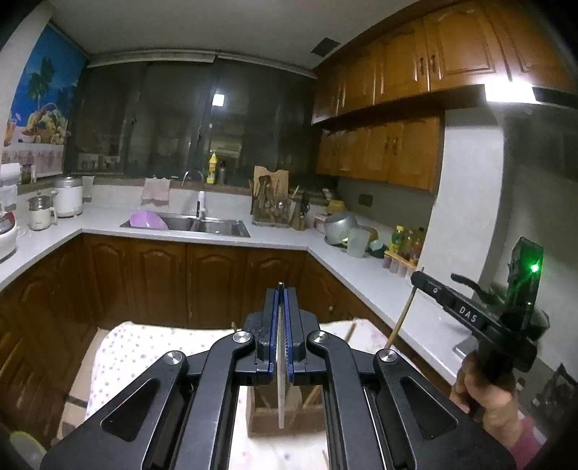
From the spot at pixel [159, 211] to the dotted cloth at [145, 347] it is 1.37 meters.
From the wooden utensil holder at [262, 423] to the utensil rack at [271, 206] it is 1.47 meters.
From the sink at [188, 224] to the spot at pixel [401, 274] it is 1.38 meters.
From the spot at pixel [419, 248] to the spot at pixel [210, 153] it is 1.69 meters.
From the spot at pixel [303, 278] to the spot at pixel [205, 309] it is 0.66 meters.
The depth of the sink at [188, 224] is 1.47 meters.
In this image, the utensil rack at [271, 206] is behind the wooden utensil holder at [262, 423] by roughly 1.37 meters.
